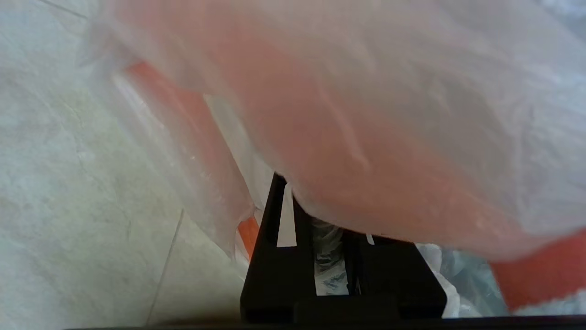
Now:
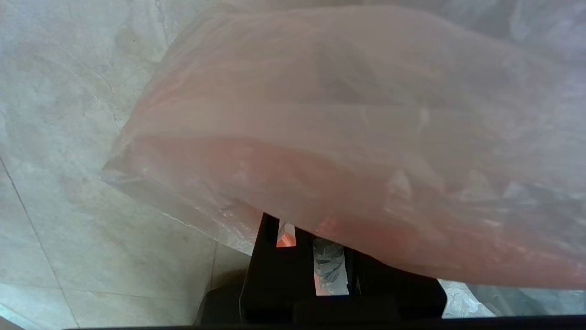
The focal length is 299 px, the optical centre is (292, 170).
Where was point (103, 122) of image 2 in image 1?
[64, 152]
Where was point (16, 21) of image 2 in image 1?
out of view
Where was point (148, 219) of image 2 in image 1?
[89, 255]
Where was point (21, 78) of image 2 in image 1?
out of view
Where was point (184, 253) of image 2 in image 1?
[120, 296]
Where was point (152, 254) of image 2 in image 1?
[84, 293]
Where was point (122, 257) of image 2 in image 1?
[48, 294]
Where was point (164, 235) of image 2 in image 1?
[103, 274]
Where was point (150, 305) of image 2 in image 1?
out of view
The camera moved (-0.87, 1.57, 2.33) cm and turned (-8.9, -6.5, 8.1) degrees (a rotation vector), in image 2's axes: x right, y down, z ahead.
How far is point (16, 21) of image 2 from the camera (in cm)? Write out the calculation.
Match in image 1: out of view, so can't triangulate
Estimated depth ~ 29.7 cm
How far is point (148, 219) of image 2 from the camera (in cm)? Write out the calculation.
Match in image 1: (89, 255)
Lens distortion: small
With the camera's turn undone = (89, 255) rotated by (8.9, 6.5, -8.1) degrees = (150, 225)
Shift in y = 225 - 219 = 6 px, too small to triangulate
Estimated depth ~ 47.8 cm
